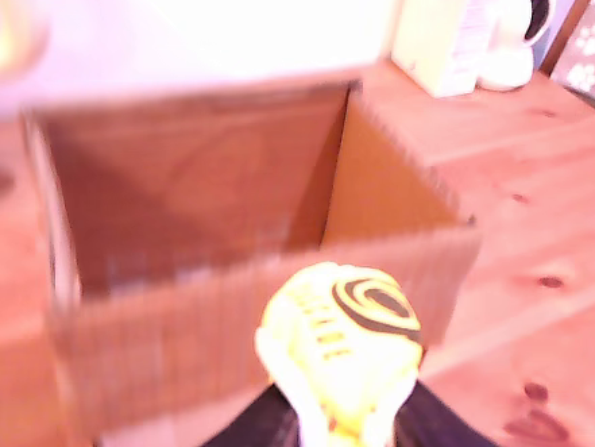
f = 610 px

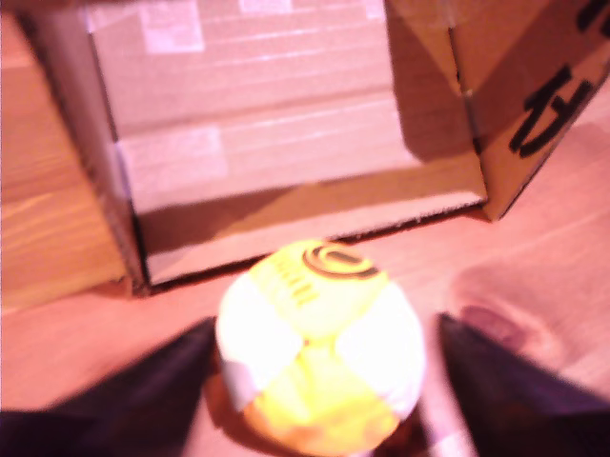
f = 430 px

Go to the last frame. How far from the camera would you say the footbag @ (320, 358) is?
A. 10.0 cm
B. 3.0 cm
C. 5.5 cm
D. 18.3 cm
A.
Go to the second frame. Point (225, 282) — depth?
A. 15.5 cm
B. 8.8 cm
A.
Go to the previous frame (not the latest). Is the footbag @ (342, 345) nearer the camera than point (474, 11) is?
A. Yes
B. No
A.
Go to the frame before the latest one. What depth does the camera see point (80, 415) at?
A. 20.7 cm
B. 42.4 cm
A.
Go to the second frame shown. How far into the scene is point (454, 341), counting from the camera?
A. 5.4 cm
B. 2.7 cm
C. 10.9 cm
C.
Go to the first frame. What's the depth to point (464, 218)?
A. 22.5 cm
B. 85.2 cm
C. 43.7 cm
A.
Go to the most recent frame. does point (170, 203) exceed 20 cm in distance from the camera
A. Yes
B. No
B.
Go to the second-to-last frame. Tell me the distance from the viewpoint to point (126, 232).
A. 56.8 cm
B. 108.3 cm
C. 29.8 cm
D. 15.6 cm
C.
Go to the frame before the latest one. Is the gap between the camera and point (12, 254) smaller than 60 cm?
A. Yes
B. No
A.
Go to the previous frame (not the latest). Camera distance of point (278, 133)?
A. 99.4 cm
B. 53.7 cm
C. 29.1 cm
C.
